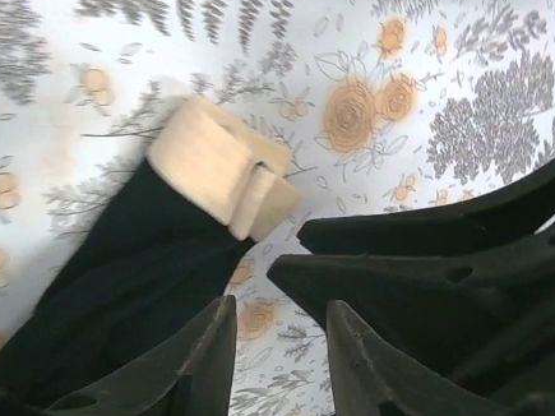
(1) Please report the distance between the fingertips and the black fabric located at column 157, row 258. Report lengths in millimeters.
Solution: Something like 111 mm.
